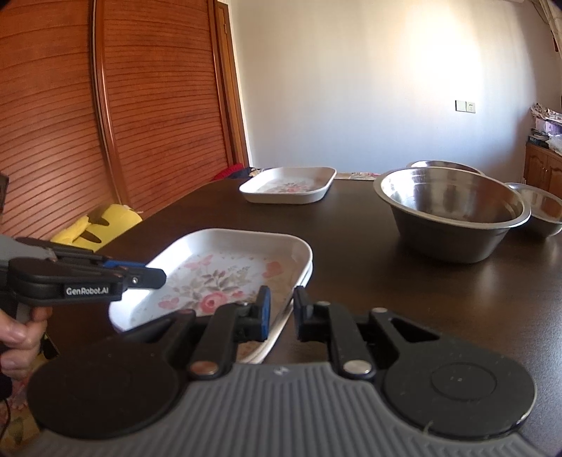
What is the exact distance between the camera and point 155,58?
0.796 metres

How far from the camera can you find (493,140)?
1.459 m

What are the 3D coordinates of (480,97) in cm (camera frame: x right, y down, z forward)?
(152.7, -103.8, 136.5)

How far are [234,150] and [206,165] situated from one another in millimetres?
224

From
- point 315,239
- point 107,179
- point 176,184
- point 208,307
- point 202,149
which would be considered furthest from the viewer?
point 202,149

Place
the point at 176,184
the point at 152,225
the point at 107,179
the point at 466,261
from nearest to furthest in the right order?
the point at 466,261, the point at 152,225, the point at 107,179, the point at 176,184

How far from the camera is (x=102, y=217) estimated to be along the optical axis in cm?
64.2

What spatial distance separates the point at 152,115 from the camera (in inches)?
34.10

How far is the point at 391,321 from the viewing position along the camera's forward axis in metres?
0.077

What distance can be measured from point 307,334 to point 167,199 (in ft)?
3.466

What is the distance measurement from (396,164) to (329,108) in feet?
2.332

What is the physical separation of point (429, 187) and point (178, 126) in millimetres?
1049

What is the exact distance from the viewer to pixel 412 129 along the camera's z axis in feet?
5.712

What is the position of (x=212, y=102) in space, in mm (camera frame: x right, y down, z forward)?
(-367, -660, 1179)

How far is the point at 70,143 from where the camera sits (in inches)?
23.06

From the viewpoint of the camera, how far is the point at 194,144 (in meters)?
1.116

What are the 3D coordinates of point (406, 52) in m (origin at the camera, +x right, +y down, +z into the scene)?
(0.945, -1.369, 1.467)

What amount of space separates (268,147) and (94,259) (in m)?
2.286

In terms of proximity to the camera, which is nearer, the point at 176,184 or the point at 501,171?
the point at 176,184

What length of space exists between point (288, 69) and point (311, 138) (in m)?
0.659

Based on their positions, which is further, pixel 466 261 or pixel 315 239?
pixel 315 239

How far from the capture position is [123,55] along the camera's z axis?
0.653m
